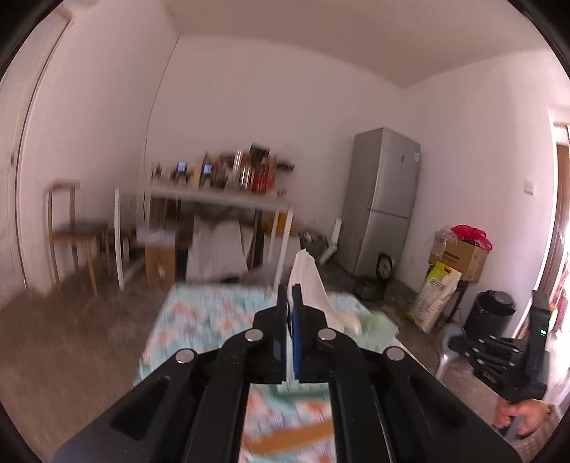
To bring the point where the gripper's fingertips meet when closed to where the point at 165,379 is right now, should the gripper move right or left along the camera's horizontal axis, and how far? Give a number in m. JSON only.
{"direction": "left", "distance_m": 0.039}

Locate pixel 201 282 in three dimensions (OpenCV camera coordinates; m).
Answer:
(-0.633, 0.327, 1.556)

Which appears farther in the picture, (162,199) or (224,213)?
(224,213)

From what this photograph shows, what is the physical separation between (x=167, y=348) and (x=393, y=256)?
2.349 m

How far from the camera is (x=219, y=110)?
6.678 ft

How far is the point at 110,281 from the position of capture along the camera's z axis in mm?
1175

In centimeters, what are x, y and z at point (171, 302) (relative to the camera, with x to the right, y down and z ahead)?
(-28.2, 15.8, 47.8)

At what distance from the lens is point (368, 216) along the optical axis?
203.0 cm

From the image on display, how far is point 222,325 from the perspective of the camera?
0.417m

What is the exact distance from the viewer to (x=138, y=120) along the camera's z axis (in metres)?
1.691

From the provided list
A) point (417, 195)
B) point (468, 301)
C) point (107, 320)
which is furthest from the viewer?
point (417, 195)

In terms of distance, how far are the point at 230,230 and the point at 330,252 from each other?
4.022ft

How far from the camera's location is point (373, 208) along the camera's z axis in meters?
2.001

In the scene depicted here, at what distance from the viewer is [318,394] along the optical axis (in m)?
0.292

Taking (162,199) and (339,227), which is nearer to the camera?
(162,199)

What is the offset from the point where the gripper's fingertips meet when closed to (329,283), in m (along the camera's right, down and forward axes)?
(0.409, 0.370, 1.841)

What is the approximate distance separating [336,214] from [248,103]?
5.409 feet

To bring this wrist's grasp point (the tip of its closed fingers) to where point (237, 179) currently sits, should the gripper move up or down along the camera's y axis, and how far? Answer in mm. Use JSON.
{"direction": "up", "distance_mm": 471}

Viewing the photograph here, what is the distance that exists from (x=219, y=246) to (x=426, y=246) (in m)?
1.731

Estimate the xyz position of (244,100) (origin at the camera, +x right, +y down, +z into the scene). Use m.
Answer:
(-0.450, -1.537, 2.055)

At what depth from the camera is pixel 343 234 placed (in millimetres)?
2434

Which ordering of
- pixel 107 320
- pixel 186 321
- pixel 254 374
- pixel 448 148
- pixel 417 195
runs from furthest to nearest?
1. pixel 417 195
2. pixel 448 148
3. pixel 107 320
4. pixel 186 321
5. pixel 254 374

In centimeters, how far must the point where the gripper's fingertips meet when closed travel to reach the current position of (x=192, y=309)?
41.2

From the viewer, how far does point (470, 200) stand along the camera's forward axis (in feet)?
4.634

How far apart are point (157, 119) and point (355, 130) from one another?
7.689 ft

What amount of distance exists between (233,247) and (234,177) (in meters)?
0.542

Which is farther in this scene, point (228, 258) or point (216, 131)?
point (216, 131)
